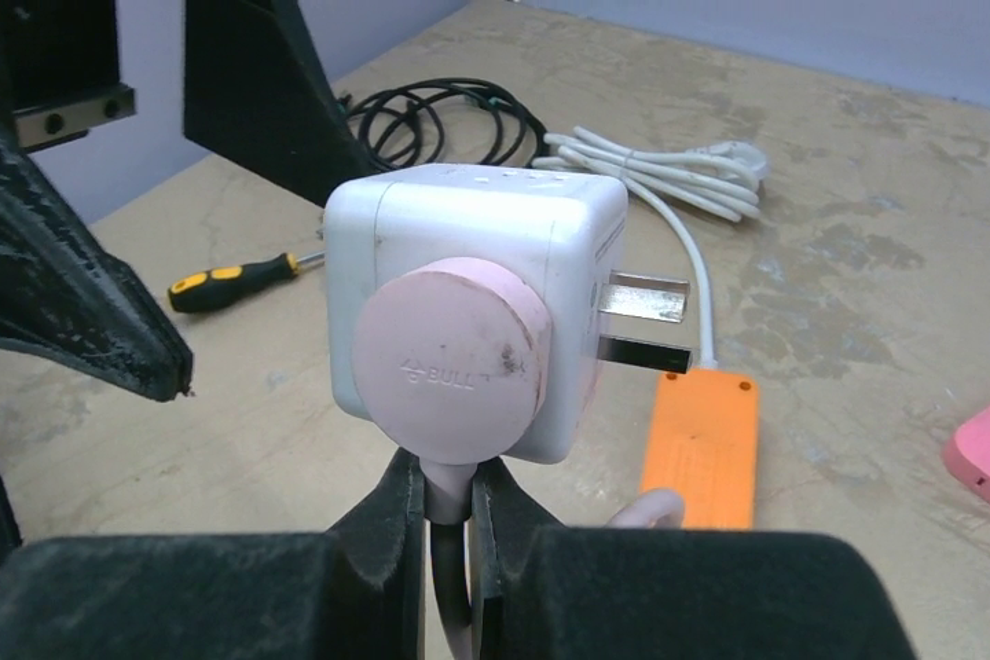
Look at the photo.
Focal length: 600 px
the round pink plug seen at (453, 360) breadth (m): 0.034
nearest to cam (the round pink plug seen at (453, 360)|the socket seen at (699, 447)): round pink plug
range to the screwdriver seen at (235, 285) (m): 0.459
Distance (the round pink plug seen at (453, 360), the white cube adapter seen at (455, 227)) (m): 0.025
